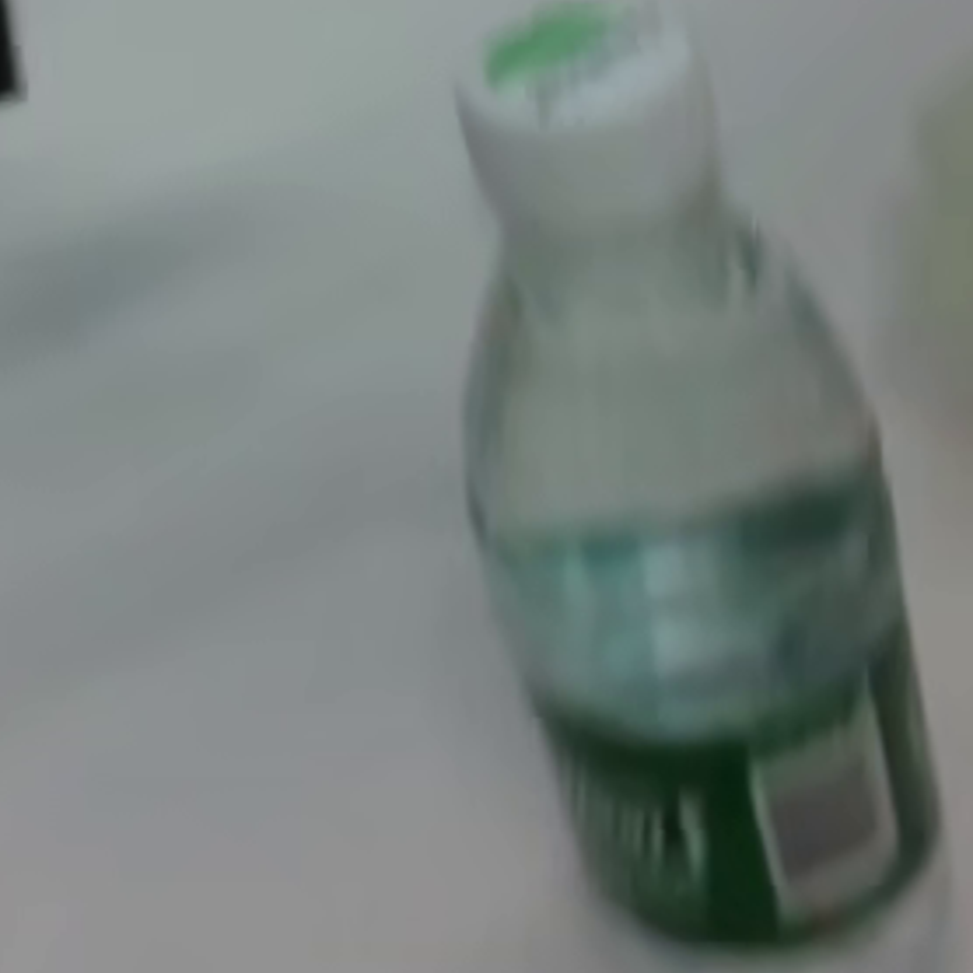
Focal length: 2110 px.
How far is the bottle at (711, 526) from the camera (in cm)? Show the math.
Physical span ≈ 5.8 cm
Endpoints: (488, 571), (886, 491)
Span in pixels = √((886 − 488)² + (571 − 491)²) = 406 px
Distance = focal length × physical span ÷ span in pixels = 2110 × 5.8 ÷ 406 = 30.1 cm
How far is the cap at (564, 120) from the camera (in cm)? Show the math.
Physical span ≈ 3.1 cm
Endpoints: (468, 137), (713, 96)
Span in pixels = √((713 − 468)² + (137 − 96)²) = 248 px
Distance = focal length × physical span ÷ span in pixels = 2110 × 3.1 ÷ 248 = 26.4 cm
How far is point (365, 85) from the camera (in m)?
0.658
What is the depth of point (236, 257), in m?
0.593
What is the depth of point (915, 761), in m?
0.322
